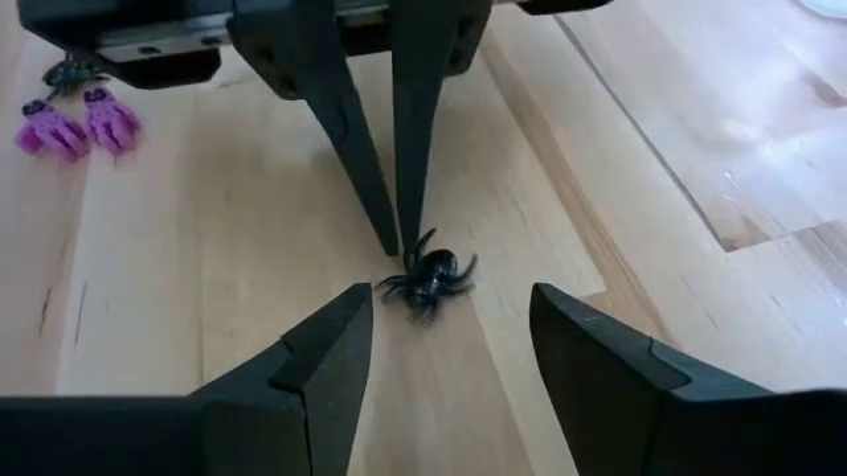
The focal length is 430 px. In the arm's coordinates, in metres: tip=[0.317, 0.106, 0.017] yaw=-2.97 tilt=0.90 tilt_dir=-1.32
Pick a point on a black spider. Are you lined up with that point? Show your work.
Black spider: at (426, 280)
Where the gripper would land, going straight down: (462, 342)
Gap right in the image ≈ -0.010 m
Gap up in the image ≈ 0.019 m
Image right, in the arm's axes = (cos(yaw), sin(yaw)) = (cos(-2.97), sin(-2.97)) = (-0.985, -0.171)
Image up, in the arm's axes = (-sin(yaw), cos(yaw)) = (0.171, -0.985)
Move = gap right × image right + gap up × image up = -0.010 × (-0.985, -0.171) + 0.019 × (0.171, -0.985) = (0.013, -0.017) m
New position = tip + move = (0.317, 0.106) + (0.013, -0.017) = (0.330, 0.089) m
Length of the move = √(0.013² + (-0.017)²) = 0.021 m
Lined up (within 0.02 m)? 0.021 ≥ 0.02, so no
